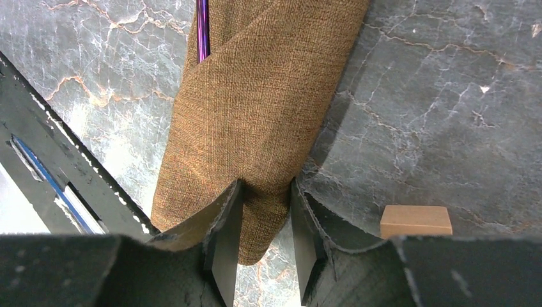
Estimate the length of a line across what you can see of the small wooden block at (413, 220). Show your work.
True size ≈ 2.6 cm
Edges: (380, 222), (449, 218)
Size in the image = √((449 − 380)² + (222 − 218)²) = 69 px
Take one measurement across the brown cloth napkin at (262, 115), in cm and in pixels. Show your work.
True size ≈ 7.1 cm
Edges: (181, 84), (315, 136)
Size in the image = √((315 − 181)² + (136 − 84)²) = 144 px
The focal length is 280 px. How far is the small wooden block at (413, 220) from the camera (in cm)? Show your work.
Depth = focal length × true size / size in the image = 280 × 2.6 / 69 = 10.6 cm
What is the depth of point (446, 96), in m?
0.115
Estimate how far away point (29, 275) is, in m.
0.031
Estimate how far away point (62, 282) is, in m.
0.031
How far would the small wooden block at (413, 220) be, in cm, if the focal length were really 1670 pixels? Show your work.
Depth = focal length × true size / size in the image = 1670 × 2.6 / 69 = 62.9 cm
